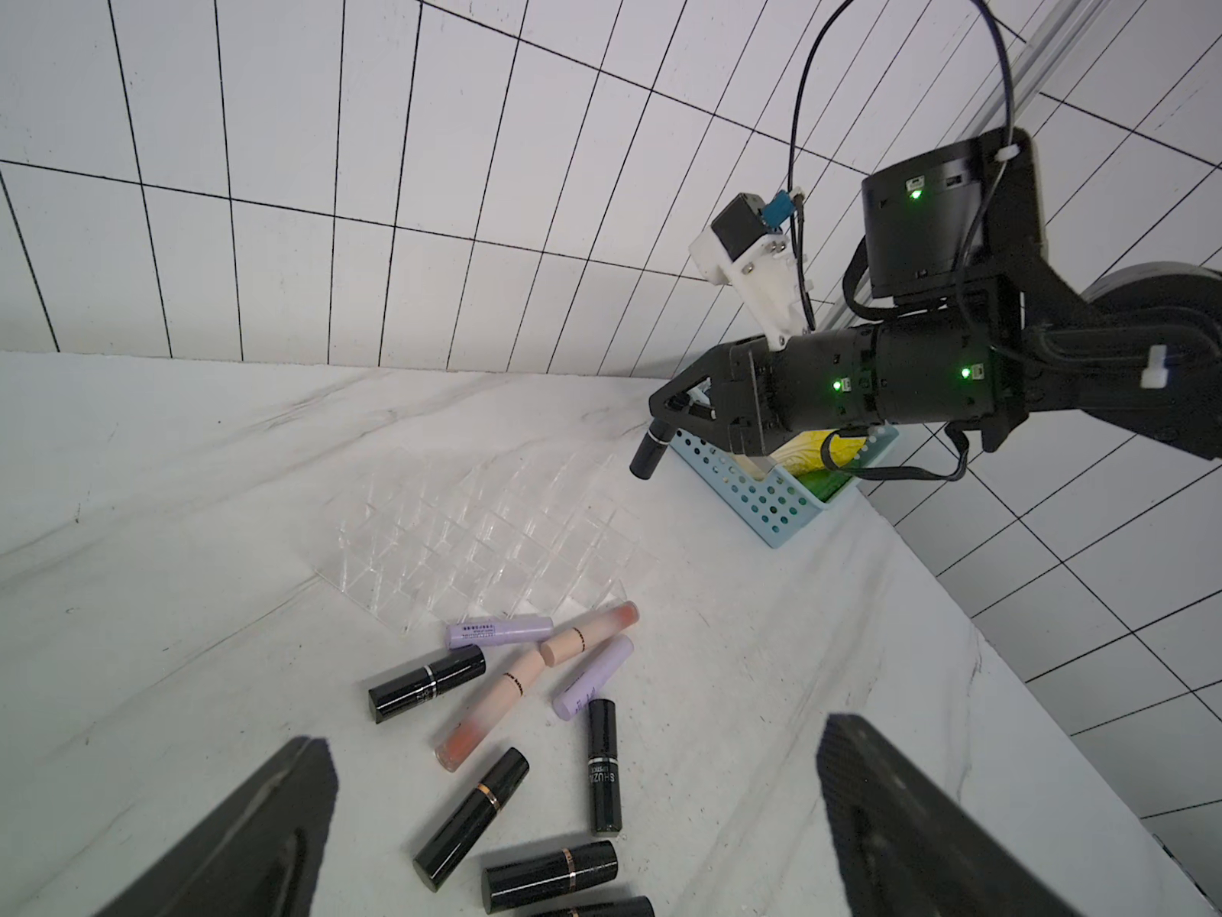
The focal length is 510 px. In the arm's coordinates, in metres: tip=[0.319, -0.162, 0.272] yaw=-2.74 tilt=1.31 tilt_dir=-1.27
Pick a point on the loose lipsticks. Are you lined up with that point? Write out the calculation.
Loose lipsticks: pixel (471, 816)
Spot straight below the gripper: below the picture
Offset right in the picture ≈ 0.043 m
Offset up in the picture ≈ 0.051 m
Picture right, in the arm's axes = (cos(yaw), sin(yaw)) = (cos(-2.74), sin(-2.74)) = (-0.920, -0.391)
Picture up, in the arm's axes = (-sin(yaw), cos(yaw)) = (0.391, -0.920)
Move = offset right × picture right + offset up × picture up = 0.043 × (-0.920, -0.391) + 0.051 × (0.391, -0.920) = (-0.020, -0.064) m
Goal = tip + move = (0.319, -0.162) + (-0.020, -0.064) = (0.299, -0.226) m
Distance to move = √((-0.020)² + (-0.064)²) = 0.067 m
Lined up (within 0.02 m)? 0.067 ≥ 0.02, so no
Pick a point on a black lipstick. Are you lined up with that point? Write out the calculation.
Black lipstick: pixel (648, 455)
Spot straight below the gripper: below the picture
Offset right in the picture ≈ 0.117 m
Offset up in the picture ≈ 0.229 m
Picture right, in the arm's axes = (cos(yaw), sin(yaw)) = (cos(-2.74), sin(-2.74)) = (-0.920, -0.391)
Picture up, in the arm's axes = (-sin(yaw), cos(yaw)) = (0.391, -0.920)
Move = offset right × picture right + offset up × picture up = 0.117 × (-0.920, -0.391) + 0.229 × (0.391, -0.920) = (-0.018, -0.256) m
Goal = tip + move = (0.319, -0.162) + (-0.018, -0.256) = (0.301, -0.418) m
Distance to move = √((-0.018)² + (-0.256)²) = 0.257 m
Lined up (within 0.02 m)? 0.257 ≥ 0.02, so no
